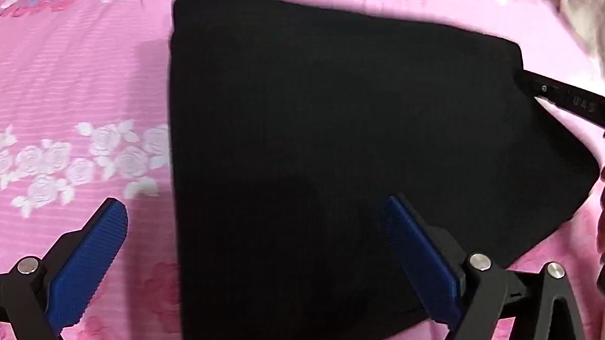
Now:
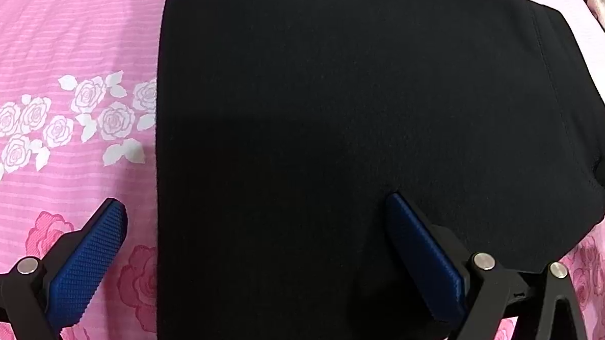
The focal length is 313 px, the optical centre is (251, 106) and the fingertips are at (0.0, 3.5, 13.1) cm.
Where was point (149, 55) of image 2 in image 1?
[155, 104]
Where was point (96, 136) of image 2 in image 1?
[115, 175]
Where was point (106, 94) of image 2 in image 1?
[121, 139]
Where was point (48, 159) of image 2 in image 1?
[73, 196]
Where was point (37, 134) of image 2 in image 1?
[61, 174]
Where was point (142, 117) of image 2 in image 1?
[153, 158]
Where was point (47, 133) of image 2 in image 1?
[70, 173]
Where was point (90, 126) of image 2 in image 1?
[110, 166]
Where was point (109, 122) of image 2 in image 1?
[126, 163]
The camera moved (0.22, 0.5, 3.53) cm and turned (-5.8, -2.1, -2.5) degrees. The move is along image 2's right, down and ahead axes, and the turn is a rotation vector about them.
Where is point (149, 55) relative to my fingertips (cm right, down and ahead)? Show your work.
Same point in image 1: (155, 104)
Lens distortion: small
With the camera's turn undone = (155, 104) rotated by (5.8, 2.1, 2.5) degrees = (168, 68)
Parallax in x = 168 − 149 = 19 px
Pixels from centre = 168 − 251 = -83 px
Depth = (focal length × move right − pixels from centre × move ahead) / parallax = (313 × 0.22 − (-83) × 3.53) / 19 = (68.86 − (-292.99)) / 19 = 361.85 / 19 = 19.0 cm
Right of the camera ≈ -6.5 cm
Down from the camera ≈ -3.3 cm
Offset = (right, down, depth) − fingertips = (-6.5, -3.3, 19.0) − (0.0, 3.5, 13.1) = (-6.5, -6.8, 5.9) cm
Between the fingers? no
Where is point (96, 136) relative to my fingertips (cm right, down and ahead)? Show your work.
Same point in image 1: (115, 175)
Lens distortion: noticeable, but triangulation still works here
With the camera's turn undone = (115, 175) rotated by (5.8, 2.1, 2.5) degrees = (128, 136)
Parallax in x = 128 − 96 = 32 px
Pixels from centre = 128 − 251 = -123 px
Depth = (focal length × move right − pixels from centre × move ahead) / parallax = (313 × 0.22 − (-123) × 3.53) / 32 = (68.86 − (-434.19)) / 32 = 503.05 / 32 = 15.7 cm
Right of the camera ≈ -8.6 cm
Down from the camera ≈ 1.6 cm
Offset = (right, down, depth) − fingertips = (-8.6, 1.6, 15.7) − (0.0, 3.5, 13.1) = (-8.6, -1.9, 2.6) cm
Between the fingers? no
